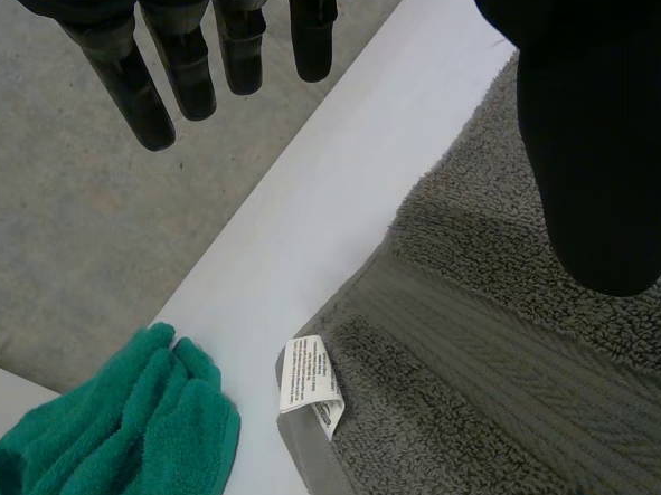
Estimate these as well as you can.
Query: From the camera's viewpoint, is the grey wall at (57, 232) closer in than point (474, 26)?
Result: No.
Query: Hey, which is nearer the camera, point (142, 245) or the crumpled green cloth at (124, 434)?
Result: The crumpled green cloth at (124, 434) is in front.
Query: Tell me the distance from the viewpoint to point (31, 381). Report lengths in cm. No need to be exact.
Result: Estimated at 58cm.
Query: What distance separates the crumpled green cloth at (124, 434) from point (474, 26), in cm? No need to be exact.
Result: Roughly 41cm in a straight line.
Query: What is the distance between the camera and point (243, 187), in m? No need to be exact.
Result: It's roughly 0.64m from the lens.
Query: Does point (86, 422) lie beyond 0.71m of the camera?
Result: No.
